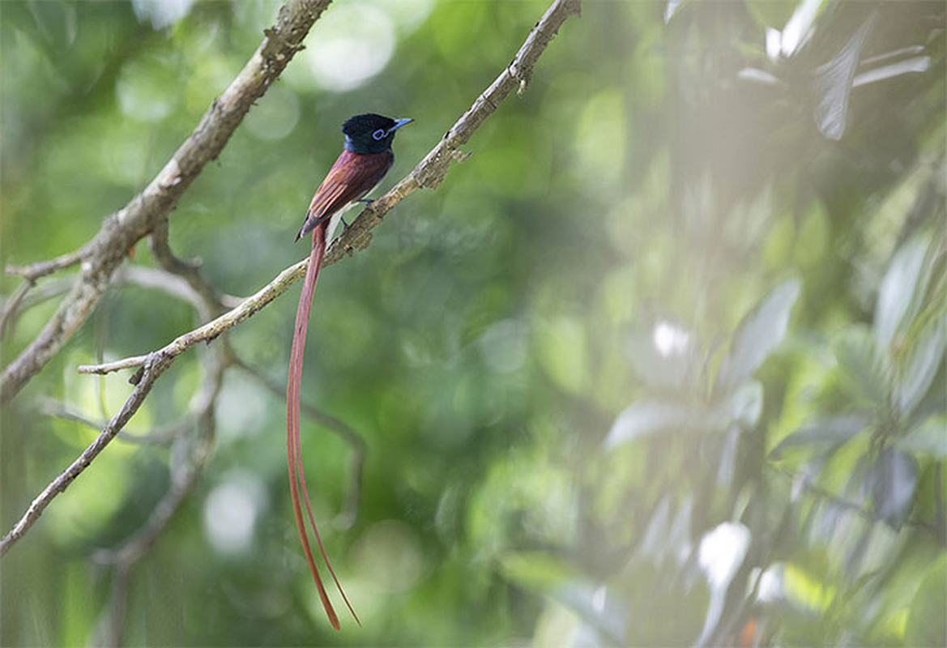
To pick up the background leaf at (758, 335), how wide is it across? Use centimeters. Number only.
Answer: 3.3
Which is larger in absolute terms, the blurred leaf at (838, 83) or the bird at (320, 223)?
Answer: bird
From the image, estimate how long the background leaf at (758, 335) really is. Use centimeters. Number only.
Answer: 10.8
Estimate the camera's range to the blurred leaf at (838, 83). Use centimeters. Number only.
Answer: 102.3
